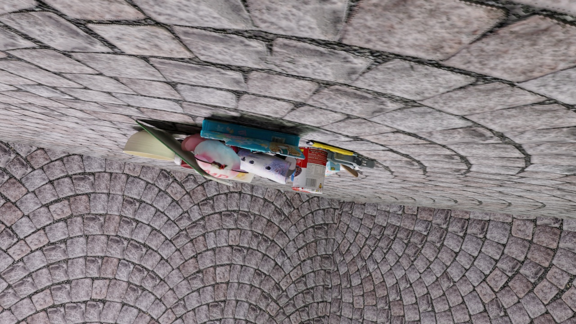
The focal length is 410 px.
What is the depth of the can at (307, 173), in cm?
114.9
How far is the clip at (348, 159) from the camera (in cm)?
117.1
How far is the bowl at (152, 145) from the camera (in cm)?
124.4
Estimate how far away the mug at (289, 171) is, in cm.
131.9
